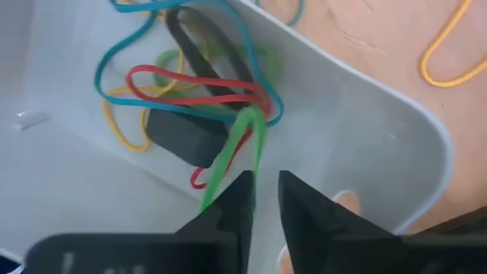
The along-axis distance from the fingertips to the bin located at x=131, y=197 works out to 3 centimeters.
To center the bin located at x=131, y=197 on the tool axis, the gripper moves 8 centimeters to the left and 3 centimeters down.
